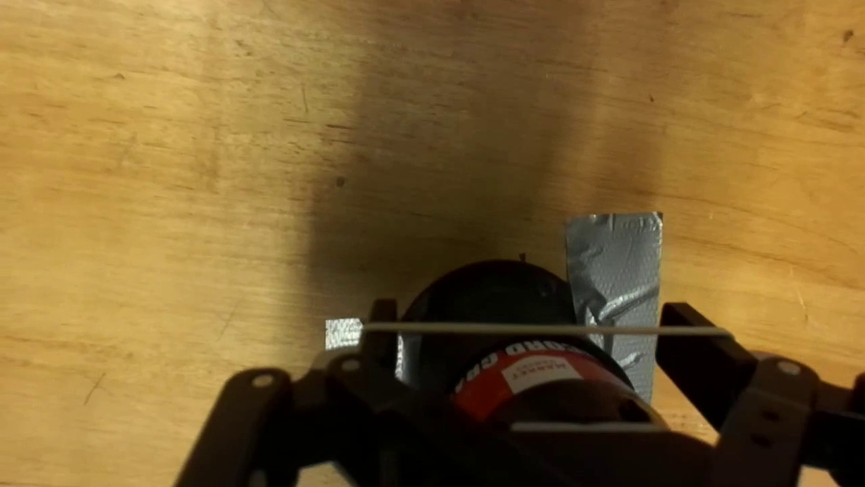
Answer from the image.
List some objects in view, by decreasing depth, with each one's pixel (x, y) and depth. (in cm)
1. silver duct tape strip: [613, 260], 24.2 cm
2. silver duct tape strip: [340, 333], 23.4 cm

